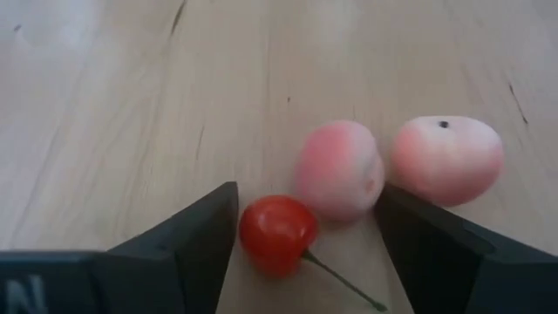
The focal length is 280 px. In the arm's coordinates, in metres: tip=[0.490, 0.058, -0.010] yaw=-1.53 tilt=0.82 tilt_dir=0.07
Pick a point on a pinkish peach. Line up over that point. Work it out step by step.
Pinkish peach: at (338, 170)
Spot straight below the gripper: (306, 203)
Offset right in the image ≈ 0.008 m
Offset up in the image ≈ 0.002 m
Image right, in the arm's axes = (cos(yaw), sin(yaw)) = (cos(-1.53), sin(-1.53)) = (0.041, -0.999)
Image up, in the arm's axes = (-sin(yaw), cos(yaw)) = (0.999, 0.041)
Move = offset right × image right + offset up × image up = 0.008 × (0.041, -0.999) + 0.002 × (0.999, 0.041) = (0.002, -0.008) m
New position = tip + move = (0.490, 0.058) + (0.002, -0.008) = (0.492, 0.050) m
Distance to move = √(0.002² + (-0.008)²) = 0.008 m
Lined up to begin with (within 0.02 m)? 0.008 < 0.02, so yes
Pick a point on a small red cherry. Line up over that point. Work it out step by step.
Small red cherry: at (278, 231)
Spot straight below the gripper: (306, 203)
Offset right in the image ≈ -0.010 m
Offset up in the image ≈ -0.016 m
Image right, in the arm's axes = (cos(yaw), sin(yaw)) = (cos(-1.53), sin(-1.53)) = (0.041, -0.999)
Image up, in the arm's axes = (-sin(yaw), cos(yaw)) = (0.999, 0.041)
Move = offset right × image right + offset up × image up = -0.010 × (0.041, -0.999) + (-0.016) × (0.999, 0.041) = (-0.016, 0.009) m
New position = tip + move = (0.490, 0.058) + (-0.016, 0.009) = (0.474, 0.067) m
Distance to move = √((-0.016)² + 0.009²) = 0.018 m
Lined up to begin with (within 0.02 m)? 0.018 < 0.02, so yes
